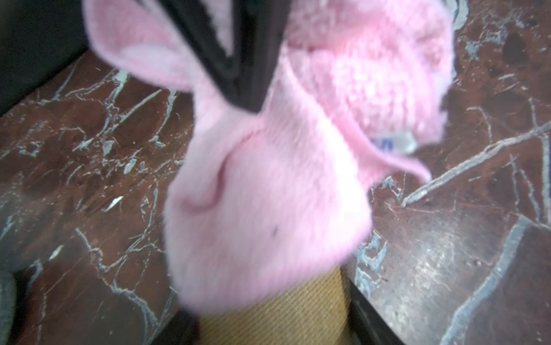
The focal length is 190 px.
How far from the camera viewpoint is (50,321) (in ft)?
0.410

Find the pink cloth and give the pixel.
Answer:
(268, 194)

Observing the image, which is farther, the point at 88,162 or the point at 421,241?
the point at 88,162

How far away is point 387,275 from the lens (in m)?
0.105

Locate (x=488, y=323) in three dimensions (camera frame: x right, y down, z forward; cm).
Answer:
(10.3, 6.9, 9.3)

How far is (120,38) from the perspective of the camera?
78 mm

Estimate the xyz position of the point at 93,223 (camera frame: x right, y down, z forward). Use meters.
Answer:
(-0.134, 0.037, 0.143)

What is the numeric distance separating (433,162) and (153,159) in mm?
198

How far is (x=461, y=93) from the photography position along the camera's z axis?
5.22 inches

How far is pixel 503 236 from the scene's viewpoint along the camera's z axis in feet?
0.339

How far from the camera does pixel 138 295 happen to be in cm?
12.2

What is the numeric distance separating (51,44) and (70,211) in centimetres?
16.0

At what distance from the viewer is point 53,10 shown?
17.7cm

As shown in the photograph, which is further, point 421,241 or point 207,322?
point 421,241

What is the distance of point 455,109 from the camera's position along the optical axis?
0.425 ft

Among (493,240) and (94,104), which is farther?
(94,104)

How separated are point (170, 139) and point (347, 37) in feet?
0.483

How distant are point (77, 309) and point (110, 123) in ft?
0.439
